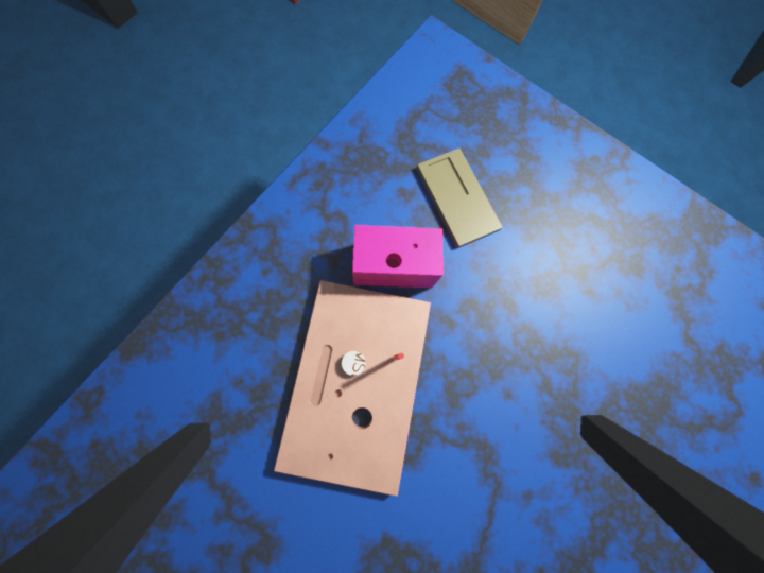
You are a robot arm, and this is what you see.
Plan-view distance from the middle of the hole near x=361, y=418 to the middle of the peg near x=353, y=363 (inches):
2.2 inches
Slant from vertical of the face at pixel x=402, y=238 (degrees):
90 deg
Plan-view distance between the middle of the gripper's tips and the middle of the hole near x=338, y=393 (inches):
1.5 inches
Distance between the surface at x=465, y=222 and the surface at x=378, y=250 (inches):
5.1 inches
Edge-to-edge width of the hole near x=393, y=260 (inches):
0.7 inches
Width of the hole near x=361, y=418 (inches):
0.9 inches
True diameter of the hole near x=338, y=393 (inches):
0.3 inches
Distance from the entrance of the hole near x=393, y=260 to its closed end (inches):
0.9 inches
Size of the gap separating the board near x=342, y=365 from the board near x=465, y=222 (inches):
3.1 inches
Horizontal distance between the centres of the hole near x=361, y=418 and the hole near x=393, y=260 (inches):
6.4 inches
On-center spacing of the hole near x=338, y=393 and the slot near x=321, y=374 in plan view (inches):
1.0 inches
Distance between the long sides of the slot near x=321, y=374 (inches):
0.5 inches
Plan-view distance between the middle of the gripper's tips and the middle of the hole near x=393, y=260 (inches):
5.0 inches
